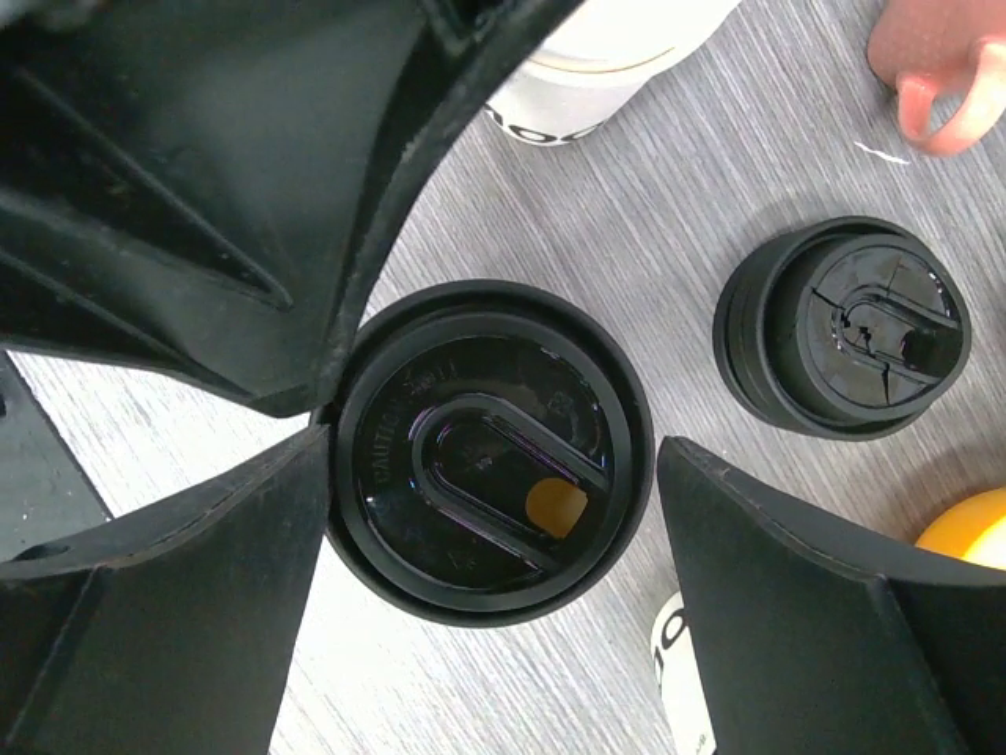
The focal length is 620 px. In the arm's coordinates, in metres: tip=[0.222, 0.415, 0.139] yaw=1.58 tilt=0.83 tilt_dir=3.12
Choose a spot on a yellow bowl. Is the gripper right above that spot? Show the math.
Yellow bowl: at (969, 534)
Going straight down, the gripper lands at: (493, 451)
Gap right in the image ≈ 0.182 m
Gap up in the image ≈ -0.044 m
Image right, in the arm's axes = (cos(yaw), sin(yaw)) = (cos(1.58), sin(1.58)) = (-0.009, 1.000)
Image up, in the arm's axes = (-sin(yaw), cos(yaw)) = (-1.000, -0.009)
Move = gap right × image right + gap up × image up = 0.182 × (-0.009, 1.000) + (-0.044) × (-1.000, -0.009) = (0.042, 0.182) m
Target = tip + move = (0.222, 0.415) + (0.042, 0.182) = (0.264, 0.597) m
Length of the move = √(0.042² + 0.182²) = 0.187 m
Lined up (within 0.02 m)? 0.187 ≥ 0.02, so no
